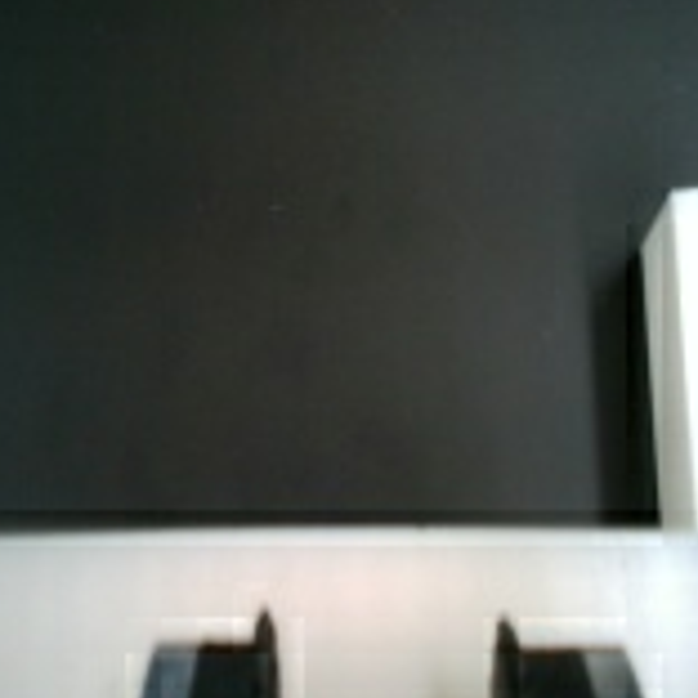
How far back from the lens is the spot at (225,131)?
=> 25.6 cm
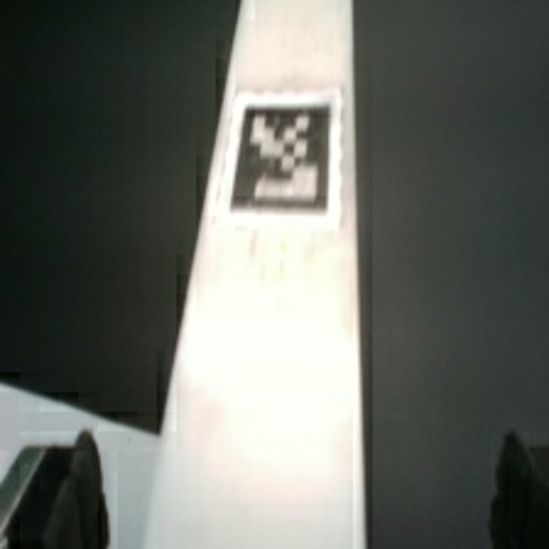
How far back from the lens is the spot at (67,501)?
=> 6.7 cm
